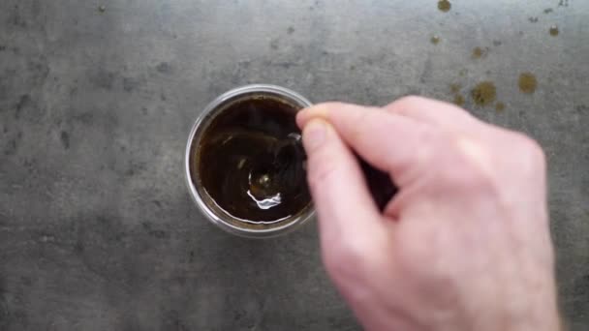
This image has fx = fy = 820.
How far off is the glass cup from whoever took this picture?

443mm

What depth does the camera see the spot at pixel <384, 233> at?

336mm

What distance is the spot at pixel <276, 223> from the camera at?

440mm

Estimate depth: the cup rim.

440mm

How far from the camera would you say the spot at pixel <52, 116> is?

491mm

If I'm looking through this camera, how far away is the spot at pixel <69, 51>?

495mm

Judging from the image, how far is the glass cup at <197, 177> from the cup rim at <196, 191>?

8mm

